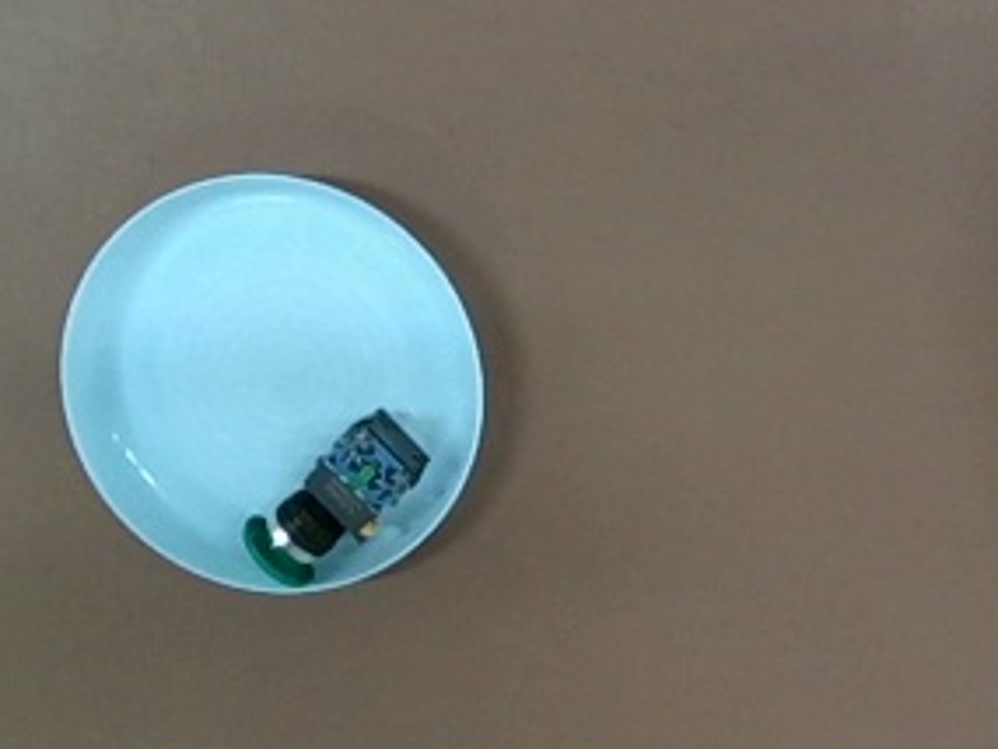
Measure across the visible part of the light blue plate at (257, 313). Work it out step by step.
Actual size ≈ 18.3 cm
Edge pixels: (64, 385), (481, 385)
Apparent size = 481 - 64 = 417 px
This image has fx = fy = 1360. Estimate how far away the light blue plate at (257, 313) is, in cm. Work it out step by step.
Distance = focal length × actual size / apparent size = 1360 × 18.3 / 417 = 59.7 cm
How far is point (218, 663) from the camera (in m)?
0.62
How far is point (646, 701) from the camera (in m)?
0.61
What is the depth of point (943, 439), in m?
0.58
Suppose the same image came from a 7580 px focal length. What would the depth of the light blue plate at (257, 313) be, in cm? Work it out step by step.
Distance = focal length × actual size / apparent size = 7580 × 18.3 / 417 = 332.6 cm
